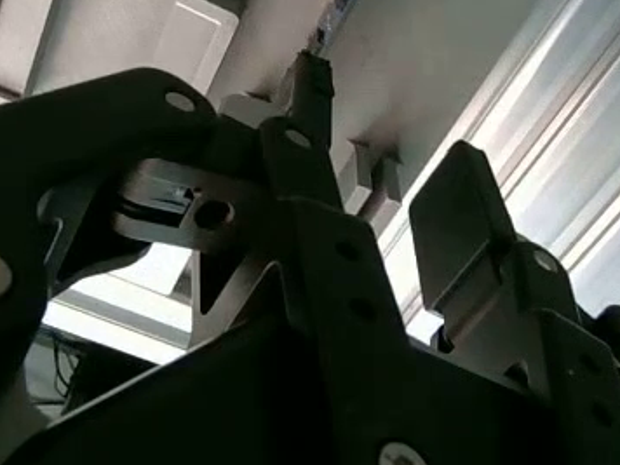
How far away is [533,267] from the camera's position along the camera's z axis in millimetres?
122

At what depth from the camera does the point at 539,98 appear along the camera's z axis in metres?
0.21

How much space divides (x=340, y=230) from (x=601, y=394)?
4.1cm

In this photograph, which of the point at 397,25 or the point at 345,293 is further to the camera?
the point at 397,25

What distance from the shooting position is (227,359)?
0.08 m

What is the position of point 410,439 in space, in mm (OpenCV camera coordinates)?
(10, 21, 71)

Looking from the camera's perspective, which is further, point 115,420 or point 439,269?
point 439,269

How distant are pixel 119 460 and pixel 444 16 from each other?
16.2 centimetres

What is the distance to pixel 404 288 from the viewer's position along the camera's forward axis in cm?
26.2

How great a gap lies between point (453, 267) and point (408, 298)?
13.2 cm

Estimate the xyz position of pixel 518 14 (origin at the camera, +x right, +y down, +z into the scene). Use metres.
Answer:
(0.059, -0.062, 0.191)

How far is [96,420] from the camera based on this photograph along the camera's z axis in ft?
0.22

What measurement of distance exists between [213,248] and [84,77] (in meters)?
0.12

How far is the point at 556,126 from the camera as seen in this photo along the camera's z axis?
0.22m

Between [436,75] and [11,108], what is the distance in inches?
5.46

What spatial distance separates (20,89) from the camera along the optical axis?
0.657 feet

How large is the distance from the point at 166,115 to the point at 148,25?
10.2 centimetres

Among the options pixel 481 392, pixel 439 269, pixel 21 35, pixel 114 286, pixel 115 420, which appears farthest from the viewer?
pixel 114 286

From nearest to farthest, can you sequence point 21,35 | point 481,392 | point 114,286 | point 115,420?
point 115,420, point 481,392, point 21,35, point 114,286

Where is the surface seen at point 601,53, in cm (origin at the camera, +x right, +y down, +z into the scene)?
(8.8, -5.4, 20.1)

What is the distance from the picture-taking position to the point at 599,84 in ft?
0.68

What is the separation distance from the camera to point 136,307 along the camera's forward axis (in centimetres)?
27.2
